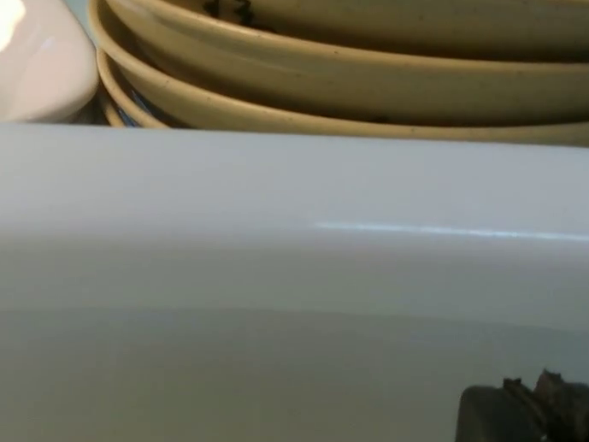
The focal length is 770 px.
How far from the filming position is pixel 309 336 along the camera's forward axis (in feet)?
0.513

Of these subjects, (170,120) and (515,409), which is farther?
(170,120)

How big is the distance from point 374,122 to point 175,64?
0.180 ft

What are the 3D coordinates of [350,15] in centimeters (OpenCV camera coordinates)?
(1.3, -4.6, 17.7)

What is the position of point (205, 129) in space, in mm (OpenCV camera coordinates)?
(-24, -25, 207)

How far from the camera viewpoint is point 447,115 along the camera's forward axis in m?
0.190

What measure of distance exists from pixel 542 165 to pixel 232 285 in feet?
0.209

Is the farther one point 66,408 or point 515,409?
point 66,408

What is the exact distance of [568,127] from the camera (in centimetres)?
19.3

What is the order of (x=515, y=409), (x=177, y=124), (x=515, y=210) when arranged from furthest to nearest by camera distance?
1. (x=177, y=124)
2. (x=515, y=210)
3. (x=515, y=409)

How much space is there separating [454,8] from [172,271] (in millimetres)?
86

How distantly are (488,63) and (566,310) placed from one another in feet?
0.192

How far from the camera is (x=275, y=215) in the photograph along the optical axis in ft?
0.451

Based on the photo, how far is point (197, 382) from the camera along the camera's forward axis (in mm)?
167

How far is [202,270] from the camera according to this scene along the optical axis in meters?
0.139

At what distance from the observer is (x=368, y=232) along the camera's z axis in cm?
13.9

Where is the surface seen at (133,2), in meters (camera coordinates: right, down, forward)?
(-0.041, -0.056, 0.197)

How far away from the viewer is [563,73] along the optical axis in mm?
180

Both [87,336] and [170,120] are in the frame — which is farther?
[170,120]

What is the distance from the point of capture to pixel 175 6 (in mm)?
189

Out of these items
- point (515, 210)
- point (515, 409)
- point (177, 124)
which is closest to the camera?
point (515, 409)

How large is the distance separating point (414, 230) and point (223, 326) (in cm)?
4.2

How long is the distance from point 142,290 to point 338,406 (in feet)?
0.198
